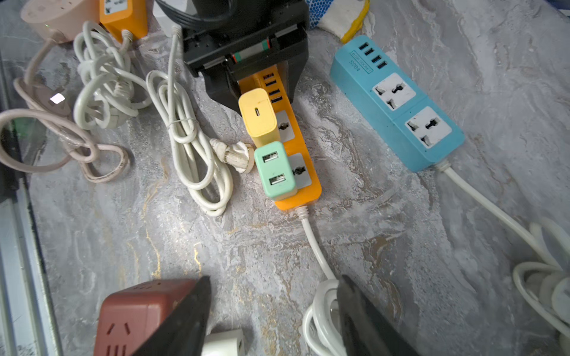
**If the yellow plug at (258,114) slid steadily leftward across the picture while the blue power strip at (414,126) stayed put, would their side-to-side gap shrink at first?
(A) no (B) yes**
A

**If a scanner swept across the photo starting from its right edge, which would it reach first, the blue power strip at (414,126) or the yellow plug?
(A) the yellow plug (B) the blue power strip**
B

